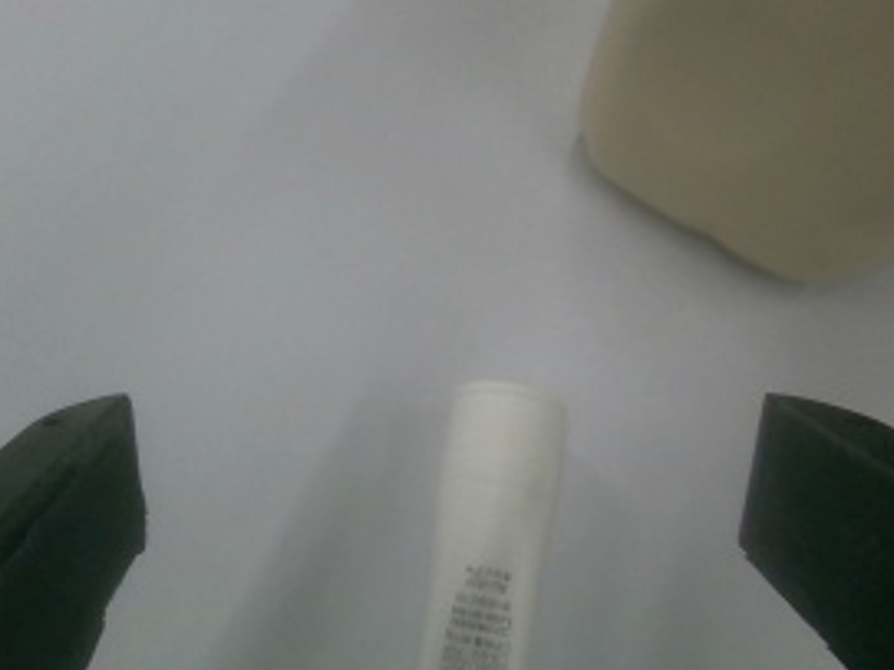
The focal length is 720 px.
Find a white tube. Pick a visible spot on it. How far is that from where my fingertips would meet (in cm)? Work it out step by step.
Where the fingertips would meet: pixel (431, 431), depth ≈ 11.4 cm
White tube: pixel (503, 460), depth ≈ 14.3 cm
Ahead = object depth - fingertip depth = 14.3 - 11.4 = 2.9 cm
Right of the fingertips ≈ 1.7 cm
Down from the fingertips ≈ 0.8 cm
Total distance = √(ahead² + right² + down²) = √(2.9² + 1.7² + 0.8²) = 3.5 cm
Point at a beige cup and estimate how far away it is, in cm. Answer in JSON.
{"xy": [803, 110], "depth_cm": 13.0}
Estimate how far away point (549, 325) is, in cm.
17.5
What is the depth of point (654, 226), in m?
0.184
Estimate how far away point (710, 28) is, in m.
0.129
